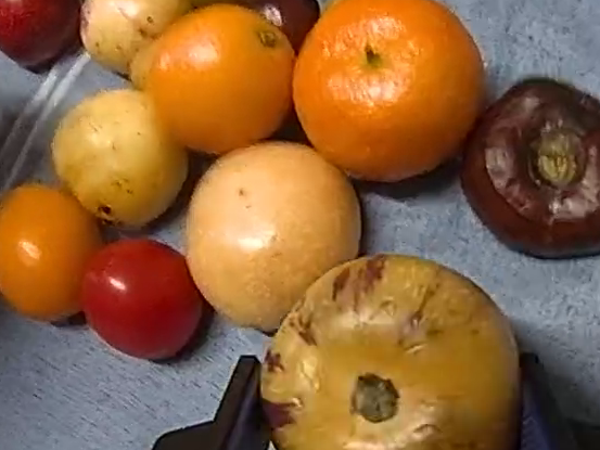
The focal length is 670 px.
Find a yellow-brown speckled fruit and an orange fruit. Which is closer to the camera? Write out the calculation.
Yellow-brown speckled fruit: at (392, 378), depth ≈ 10.0 cm
Orange fruit: at (392, 75), depth ≈ 14.0 cm
Depths: 10.0 < 14.0
Answer: yellow-brown speckled fruit
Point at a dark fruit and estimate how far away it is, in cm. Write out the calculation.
Pixel: (549, 164)
Opposite edges: (515, 249), (591, 96)
Apparent size = √((591 − 515)² + (249 − 96)²) = 171 px
Actual size ≈ 4.0 cm
Distance from the camera = focal length × actual size / apparent size = 670 × 4.0 / 171 = 15.7 cm
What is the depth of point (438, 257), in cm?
15.9
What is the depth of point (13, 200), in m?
0.165
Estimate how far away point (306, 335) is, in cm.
10.6
